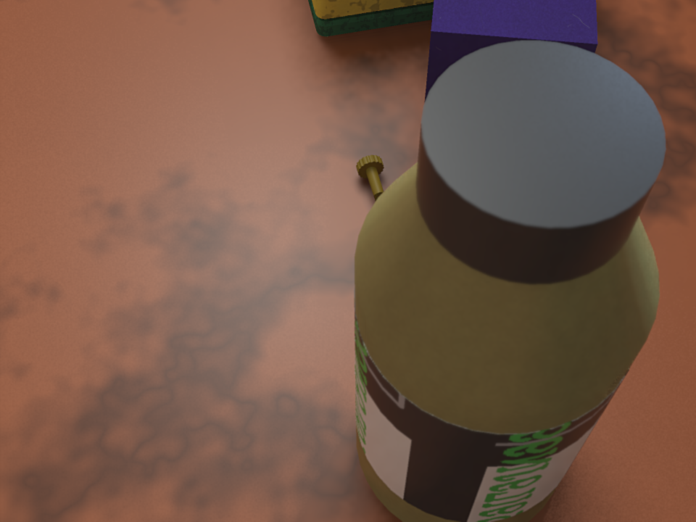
The distance from the camera to the bottle near (504, 283) comes out to 4.5 in.
The camera sees point (378, 389) at a depth of 5.8 in.
Straight-line distance, the bottle near (504, 283) to point (378, 389): 1.6 in.
In camera coordinates, point (659, 123) has a depth of 4.3 in.
The z-distance from the camera to point (272, 262) is 8.9 in.
